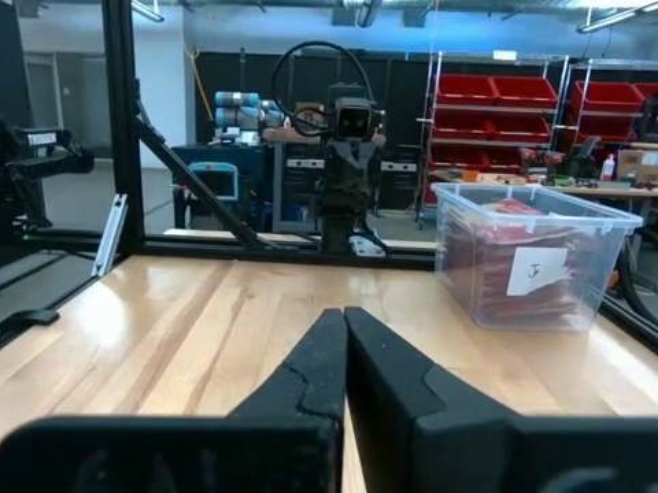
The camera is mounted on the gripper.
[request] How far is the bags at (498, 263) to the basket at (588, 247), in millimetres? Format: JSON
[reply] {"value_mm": 99}
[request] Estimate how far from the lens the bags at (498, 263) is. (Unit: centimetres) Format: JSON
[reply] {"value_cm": 53.4}
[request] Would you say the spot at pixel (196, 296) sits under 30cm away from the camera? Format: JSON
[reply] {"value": false}
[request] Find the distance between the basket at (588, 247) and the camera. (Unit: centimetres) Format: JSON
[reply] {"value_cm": 52.4}
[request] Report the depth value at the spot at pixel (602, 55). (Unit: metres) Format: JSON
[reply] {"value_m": 4.664}
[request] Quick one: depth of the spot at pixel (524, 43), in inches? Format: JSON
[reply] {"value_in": 185.5}
